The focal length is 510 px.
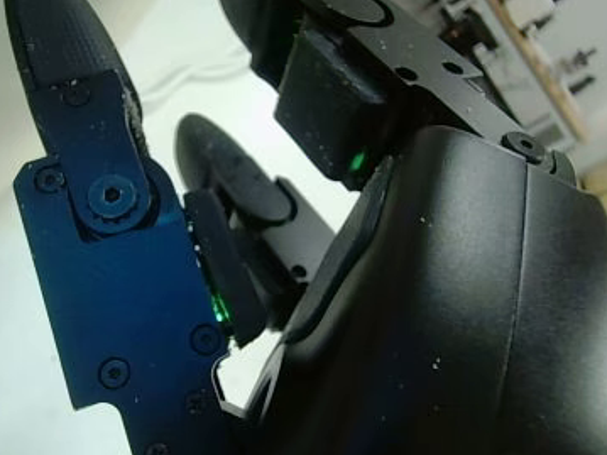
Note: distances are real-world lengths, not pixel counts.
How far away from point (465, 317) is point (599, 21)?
363.6cm

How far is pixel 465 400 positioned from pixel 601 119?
11.721ft

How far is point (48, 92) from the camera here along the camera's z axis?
7.7 cm

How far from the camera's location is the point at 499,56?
9.917 ft

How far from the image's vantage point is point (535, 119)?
3038 millimetres

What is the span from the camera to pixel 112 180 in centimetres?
7.5

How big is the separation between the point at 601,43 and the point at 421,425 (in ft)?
11.901

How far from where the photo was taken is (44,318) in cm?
22.2

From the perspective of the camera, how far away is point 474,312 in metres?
0.063

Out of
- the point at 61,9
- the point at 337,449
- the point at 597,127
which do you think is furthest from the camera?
the point at 597,127

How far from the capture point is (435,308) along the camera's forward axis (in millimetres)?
62

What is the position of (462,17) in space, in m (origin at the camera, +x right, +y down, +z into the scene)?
(0.930, -1.234, 3.134)

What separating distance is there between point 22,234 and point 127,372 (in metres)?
0.198

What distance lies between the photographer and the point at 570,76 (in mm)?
3083

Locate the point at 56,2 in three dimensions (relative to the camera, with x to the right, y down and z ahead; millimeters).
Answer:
(-41, -37, 82)

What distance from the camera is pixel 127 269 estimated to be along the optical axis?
7.3 centimetres

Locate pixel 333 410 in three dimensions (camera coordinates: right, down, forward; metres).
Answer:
(0.003, 0.021, 0.059)

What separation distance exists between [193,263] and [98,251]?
14 mm

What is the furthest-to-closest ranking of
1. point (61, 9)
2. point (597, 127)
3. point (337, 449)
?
point (597, 127) > point (61, 9) > point (337, 449)

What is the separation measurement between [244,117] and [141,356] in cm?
36.8

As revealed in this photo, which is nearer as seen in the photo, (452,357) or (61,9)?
(452,357)

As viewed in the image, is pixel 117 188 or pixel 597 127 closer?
pixel 117 188
